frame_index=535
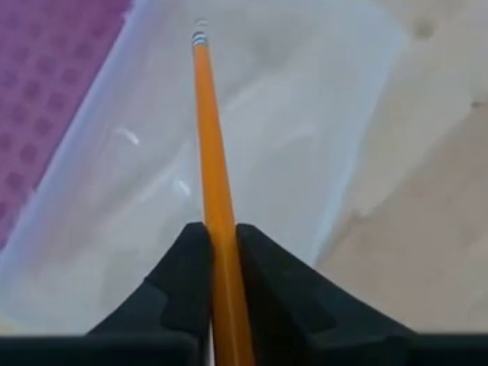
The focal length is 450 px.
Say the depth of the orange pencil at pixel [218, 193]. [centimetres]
11 cm
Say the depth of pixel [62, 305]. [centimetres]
22 cm
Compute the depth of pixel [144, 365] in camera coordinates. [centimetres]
4 cm
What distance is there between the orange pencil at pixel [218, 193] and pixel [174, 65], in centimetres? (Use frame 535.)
16 cm
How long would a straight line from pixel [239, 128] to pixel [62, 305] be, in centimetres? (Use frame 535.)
13 cm
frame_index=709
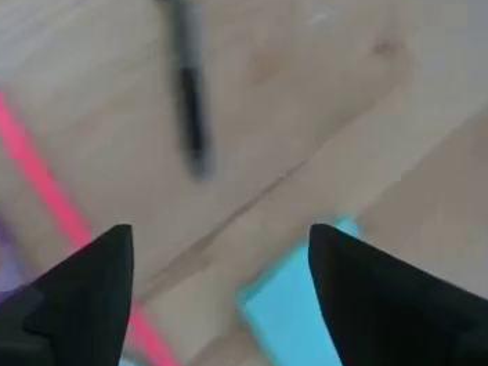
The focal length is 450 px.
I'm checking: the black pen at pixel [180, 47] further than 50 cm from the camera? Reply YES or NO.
NO
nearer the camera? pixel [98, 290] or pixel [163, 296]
pixel [98, 290]
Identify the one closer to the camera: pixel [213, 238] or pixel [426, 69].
pixel [213, 238]
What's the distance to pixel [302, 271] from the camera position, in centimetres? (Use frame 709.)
24 cm
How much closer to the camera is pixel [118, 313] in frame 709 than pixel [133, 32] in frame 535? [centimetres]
16 cm
